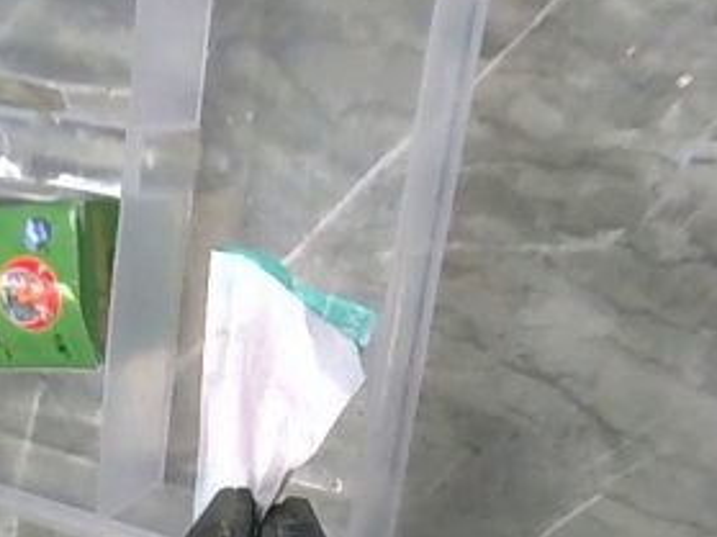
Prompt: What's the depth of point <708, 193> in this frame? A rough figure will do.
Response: Approximately 182 mm.

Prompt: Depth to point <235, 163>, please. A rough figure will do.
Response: It's about 208 mm away.

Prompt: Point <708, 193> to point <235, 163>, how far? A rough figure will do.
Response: My estimate is 90 mm.

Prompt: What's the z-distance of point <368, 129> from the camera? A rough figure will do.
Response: 198 mm from the camera.

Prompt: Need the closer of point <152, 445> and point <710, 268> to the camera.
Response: That's point <710, 268>.

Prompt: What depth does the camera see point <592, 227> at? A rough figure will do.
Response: Around 189 mm.

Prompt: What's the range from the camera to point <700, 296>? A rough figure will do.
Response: 184 mm, roughly.

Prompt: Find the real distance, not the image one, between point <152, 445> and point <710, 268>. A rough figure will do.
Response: roughly 122 mm

